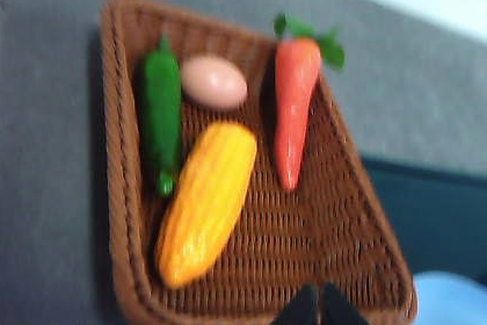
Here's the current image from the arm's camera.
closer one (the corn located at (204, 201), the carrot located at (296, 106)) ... corn
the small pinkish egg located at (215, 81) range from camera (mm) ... 433
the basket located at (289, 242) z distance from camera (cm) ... 41
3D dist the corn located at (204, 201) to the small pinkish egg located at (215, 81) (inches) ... 5
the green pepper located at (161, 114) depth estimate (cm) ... 39
